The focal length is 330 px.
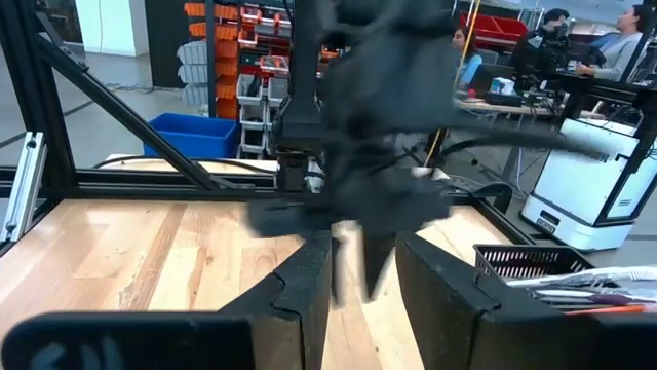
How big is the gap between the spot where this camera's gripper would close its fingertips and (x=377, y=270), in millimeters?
207

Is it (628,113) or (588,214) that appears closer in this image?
(628,113)

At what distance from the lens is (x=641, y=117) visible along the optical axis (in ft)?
6.028

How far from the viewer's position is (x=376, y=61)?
0.184m

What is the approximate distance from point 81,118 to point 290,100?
3.342 m

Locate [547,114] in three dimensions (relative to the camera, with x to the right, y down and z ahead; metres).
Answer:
(1.565, -0.513, 2.361)

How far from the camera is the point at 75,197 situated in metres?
0.514

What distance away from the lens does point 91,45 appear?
3.902m

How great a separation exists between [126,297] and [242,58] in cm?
203.3

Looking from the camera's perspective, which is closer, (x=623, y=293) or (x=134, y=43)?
(x=623, y=293)

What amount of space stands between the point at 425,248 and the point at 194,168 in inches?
20.07

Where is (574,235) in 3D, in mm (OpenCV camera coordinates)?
(1585, 323, 2127)

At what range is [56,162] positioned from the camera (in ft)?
1.583

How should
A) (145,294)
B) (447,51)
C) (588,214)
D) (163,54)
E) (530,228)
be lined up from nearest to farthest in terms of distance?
1. (447,51)
2. (145,294)
3. (588,214)
4. (530,228)
5. (163,54)

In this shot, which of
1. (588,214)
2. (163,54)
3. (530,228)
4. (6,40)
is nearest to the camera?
(6,40)

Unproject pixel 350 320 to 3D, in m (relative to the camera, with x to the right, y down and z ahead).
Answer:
(0.023, 0.151, 0.372)

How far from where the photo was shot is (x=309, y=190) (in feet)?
1.948

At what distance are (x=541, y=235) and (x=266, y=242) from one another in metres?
2.441

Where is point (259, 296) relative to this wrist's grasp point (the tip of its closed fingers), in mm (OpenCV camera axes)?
(-24, 3, -46)

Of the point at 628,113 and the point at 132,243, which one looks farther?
the point at 628,113

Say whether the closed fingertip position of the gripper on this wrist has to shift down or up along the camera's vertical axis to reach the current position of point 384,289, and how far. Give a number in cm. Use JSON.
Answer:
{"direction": "down", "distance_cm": 11.3}

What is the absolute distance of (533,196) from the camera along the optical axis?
7.945 feet

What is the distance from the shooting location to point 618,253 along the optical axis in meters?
2.214

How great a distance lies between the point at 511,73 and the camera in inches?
103.22

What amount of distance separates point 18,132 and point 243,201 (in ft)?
10.072

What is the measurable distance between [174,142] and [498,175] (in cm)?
277.1

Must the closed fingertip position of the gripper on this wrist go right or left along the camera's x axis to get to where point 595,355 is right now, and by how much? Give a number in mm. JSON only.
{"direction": "right", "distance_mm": 18}
